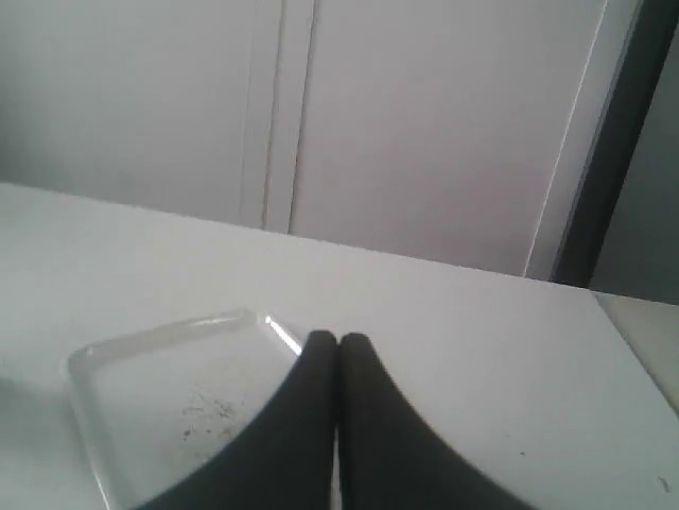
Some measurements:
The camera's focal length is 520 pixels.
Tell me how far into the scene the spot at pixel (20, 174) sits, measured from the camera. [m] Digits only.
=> 1.289
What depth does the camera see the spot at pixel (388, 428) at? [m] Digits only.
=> 0.078
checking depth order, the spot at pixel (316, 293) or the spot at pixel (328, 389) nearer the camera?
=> spot at pixel (328, 389)
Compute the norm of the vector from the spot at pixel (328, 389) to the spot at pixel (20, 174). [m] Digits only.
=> 1.437
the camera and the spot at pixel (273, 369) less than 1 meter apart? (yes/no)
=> Yes.
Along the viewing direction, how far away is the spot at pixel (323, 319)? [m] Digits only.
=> 0.567
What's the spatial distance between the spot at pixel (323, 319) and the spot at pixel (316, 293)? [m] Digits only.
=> 0.058
